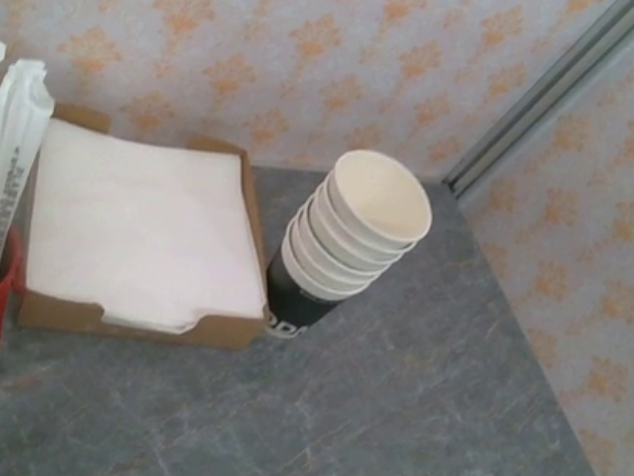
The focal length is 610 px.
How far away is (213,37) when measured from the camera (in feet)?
1.946

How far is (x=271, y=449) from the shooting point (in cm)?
51.6

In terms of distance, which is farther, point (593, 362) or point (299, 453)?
point (593, 362)

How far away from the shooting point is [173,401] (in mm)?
498

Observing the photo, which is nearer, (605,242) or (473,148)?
(605,242)

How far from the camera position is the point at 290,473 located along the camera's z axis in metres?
0.511

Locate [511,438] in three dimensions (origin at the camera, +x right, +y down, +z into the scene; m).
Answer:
(0.212, 0.219, 0.668)

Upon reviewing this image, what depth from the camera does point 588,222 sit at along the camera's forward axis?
78.6 centimetres

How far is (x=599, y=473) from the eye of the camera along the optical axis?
0.754m

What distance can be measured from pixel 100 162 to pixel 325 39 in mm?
263

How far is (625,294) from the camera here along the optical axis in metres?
0.743

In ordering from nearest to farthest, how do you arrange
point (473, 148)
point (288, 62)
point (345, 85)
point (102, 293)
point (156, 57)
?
point (102, 293)
point (156, 57)
point (288, 62)
point (345, 85)
point (473, 148)

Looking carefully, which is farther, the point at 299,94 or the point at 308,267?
the point at 299,94

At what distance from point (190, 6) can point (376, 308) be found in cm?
36.3

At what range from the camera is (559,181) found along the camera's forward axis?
2.700 feet

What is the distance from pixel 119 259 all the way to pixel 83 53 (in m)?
0.202

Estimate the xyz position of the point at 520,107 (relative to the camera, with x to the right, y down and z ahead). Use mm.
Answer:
(266, -170, 840)

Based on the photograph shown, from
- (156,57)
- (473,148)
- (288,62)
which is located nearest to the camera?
(156,57)

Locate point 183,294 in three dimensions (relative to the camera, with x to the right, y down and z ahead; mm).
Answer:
(-115, 49, 512)

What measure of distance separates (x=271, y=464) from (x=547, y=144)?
0.571 meters

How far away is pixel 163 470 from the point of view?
0.458 metres

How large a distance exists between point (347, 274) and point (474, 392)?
10.91 inches

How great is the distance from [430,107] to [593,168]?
0.212 m
